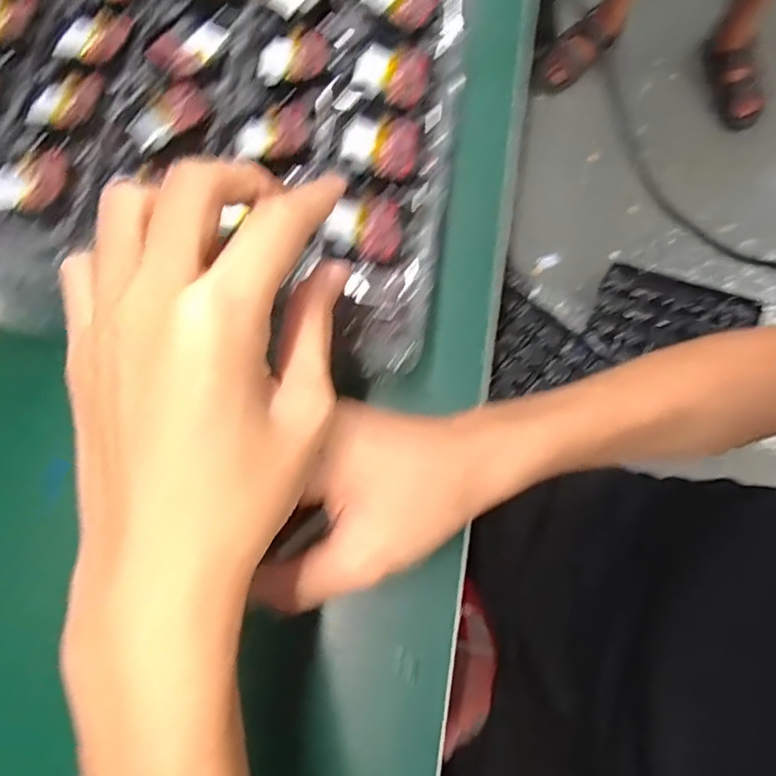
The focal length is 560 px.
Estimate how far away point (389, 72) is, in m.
0.292
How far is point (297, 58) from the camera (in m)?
0.293
